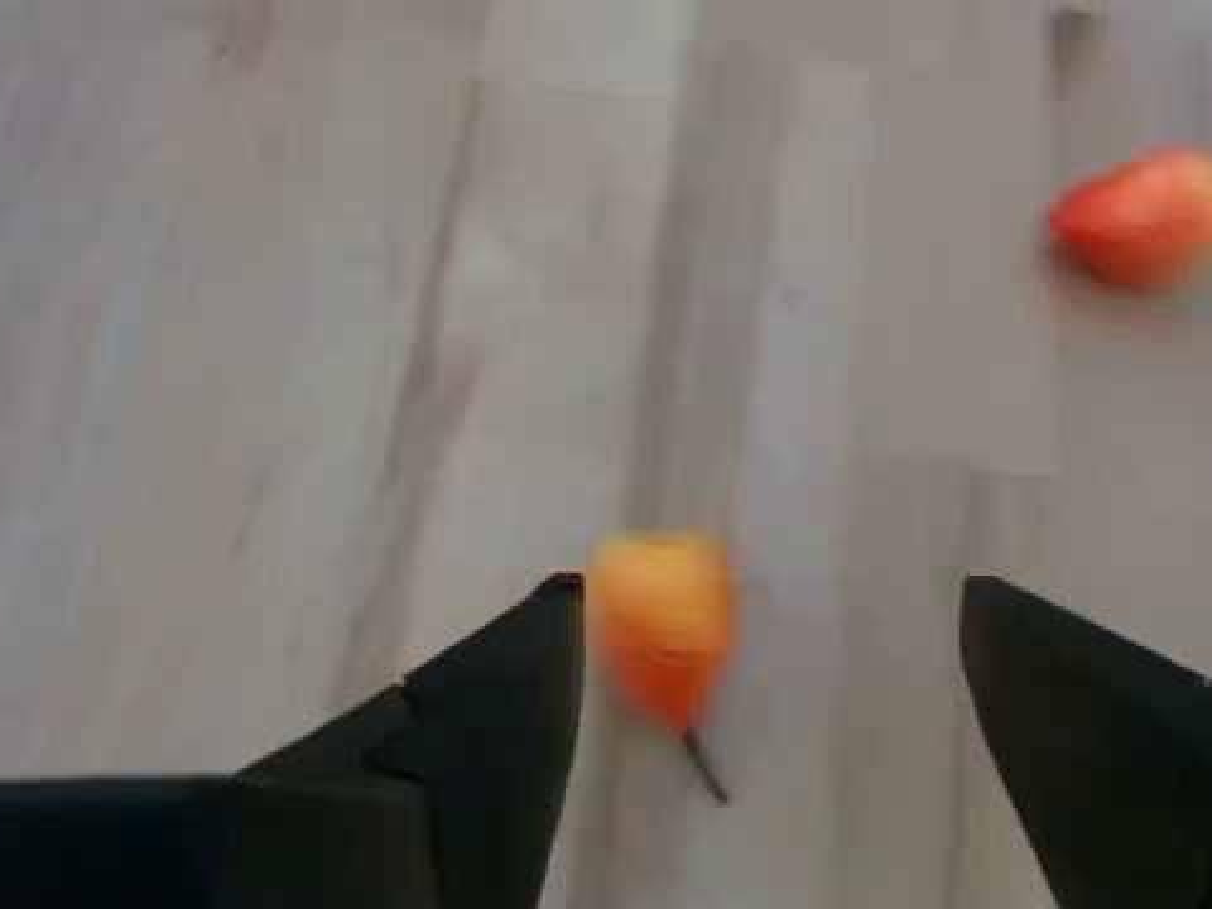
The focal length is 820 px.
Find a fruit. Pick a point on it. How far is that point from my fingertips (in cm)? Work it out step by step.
Where the fingertips would meet: at (769, 605), depth ≈ 11.0 cm
Fruit: at (1145, 223), depth ≈ 17.2 cm
Ahead = object depth − fingertip depth = 17.2 − 11.0 = 6.2 cm
Right of the fingertips ≈ 8.6 cm
Down from the fingertips ≈ -7.0 cm
Straight-line distance = √(ahead² + right² + down²) = √(6.2² + 8.6² + (-7.0)²) = 12.7 cm
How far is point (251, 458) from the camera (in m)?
0.157
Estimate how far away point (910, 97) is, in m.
0.200
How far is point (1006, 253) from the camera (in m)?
0.190
